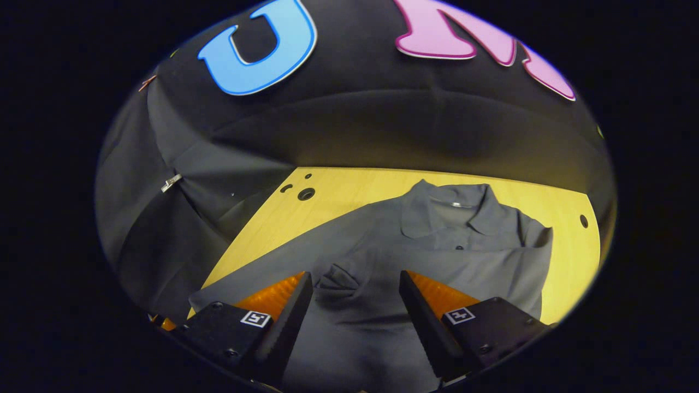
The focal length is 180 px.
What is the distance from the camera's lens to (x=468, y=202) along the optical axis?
321 mm

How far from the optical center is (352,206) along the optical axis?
0.422 meters

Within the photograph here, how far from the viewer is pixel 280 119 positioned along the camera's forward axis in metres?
0.363

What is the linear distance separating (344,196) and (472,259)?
1.124 ft

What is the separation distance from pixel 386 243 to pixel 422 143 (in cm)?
25.0

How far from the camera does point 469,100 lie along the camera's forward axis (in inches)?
7.66

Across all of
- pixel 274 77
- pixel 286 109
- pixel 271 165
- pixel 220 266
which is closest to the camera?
pixel 274 77

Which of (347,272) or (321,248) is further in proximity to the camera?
(321,248)

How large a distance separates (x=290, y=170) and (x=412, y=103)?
1.641 feet

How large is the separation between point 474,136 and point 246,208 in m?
0.848

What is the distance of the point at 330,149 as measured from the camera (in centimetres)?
45.6

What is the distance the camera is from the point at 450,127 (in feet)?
0.879

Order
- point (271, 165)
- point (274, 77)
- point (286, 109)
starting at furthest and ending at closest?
point (271, 165)
point (286, 109)
point (274, 77)

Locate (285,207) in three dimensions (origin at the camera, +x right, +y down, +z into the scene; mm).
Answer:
(-187, 21, 484)

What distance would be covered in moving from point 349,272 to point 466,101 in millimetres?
384

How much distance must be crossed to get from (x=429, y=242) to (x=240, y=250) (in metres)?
0.466

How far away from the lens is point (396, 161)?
43.0 cm

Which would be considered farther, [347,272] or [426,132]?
[426,132]

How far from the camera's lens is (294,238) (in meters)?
0.365

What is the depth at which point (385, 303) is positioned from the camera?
22.0cm

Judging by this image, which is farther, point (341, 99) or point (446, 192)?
point (446, 192)

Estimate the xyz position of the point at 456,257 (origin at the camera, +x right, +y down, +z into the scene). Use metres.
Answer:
(0.183, 0.112, 0.250)

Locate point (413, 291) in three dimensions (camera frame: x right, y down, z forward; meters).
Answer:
(0.044, 0.072, 0.103)
